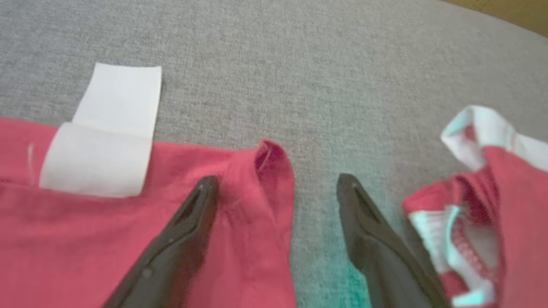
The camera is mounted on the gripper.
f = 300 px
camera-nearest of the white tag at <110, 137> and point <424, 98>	the white tag at <110, 137>
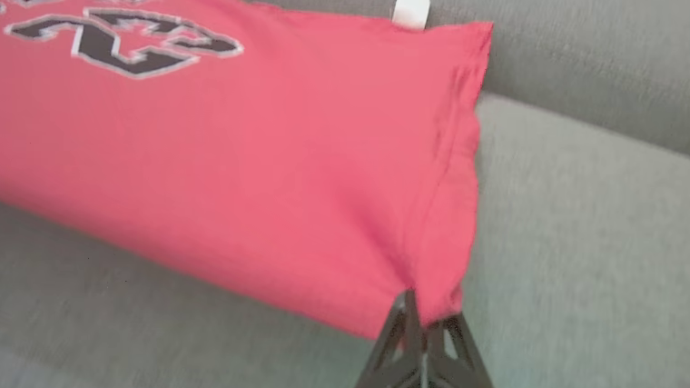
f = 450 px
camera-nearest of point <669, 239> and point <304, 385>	point <304, 385>
